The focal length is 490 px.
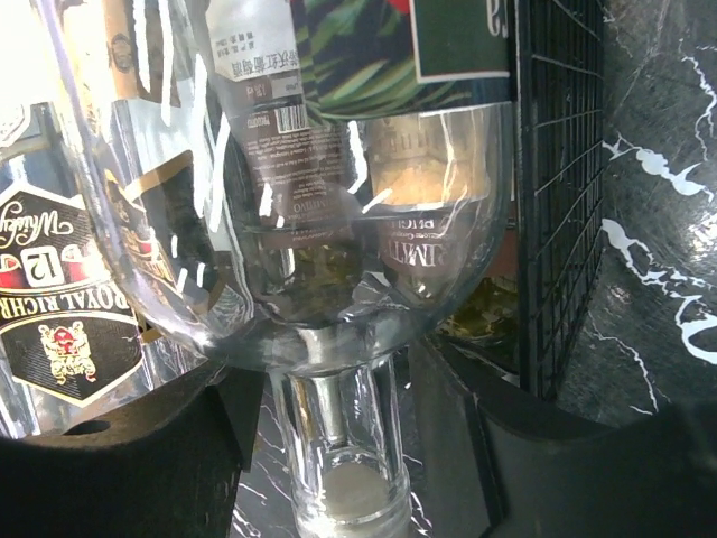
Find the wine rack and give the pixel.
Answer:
(557, 168)

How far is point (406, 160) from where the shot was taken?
81mm

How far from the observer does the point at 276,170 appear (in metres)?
0.08

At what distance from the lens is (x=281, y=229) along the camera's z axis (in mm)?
82

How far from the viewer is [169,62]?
2.82 inches

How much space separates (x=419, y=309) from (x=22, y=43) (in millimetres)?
126

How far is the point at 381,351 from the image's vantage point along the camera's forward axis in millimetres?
105

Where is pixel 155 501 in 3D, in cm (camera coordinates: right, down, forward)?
(-2.7, 3.1, 6.2)

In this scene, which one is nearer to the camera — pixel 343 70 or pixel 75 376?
pixel 343 70

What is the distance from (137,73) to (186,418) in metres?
0.06

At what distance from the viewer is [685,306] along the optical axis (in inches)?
8.74

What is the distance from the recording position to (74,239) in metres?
0.14

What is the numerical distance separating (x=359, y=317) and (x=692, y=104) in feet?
0.61

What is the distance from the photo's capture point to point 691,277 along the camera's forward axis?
21.7cm

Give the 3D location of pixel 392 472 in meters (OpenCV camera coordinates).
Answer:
(0.009, 0.053, 0.127)

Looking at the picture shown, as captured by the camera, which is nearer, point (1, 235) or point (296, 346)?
point (296, 346)

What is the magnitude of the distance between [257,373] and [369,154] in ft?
0.25

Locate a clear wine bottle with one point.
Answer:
(316, 224)

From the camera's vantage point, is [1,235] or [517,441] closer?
[517,441]
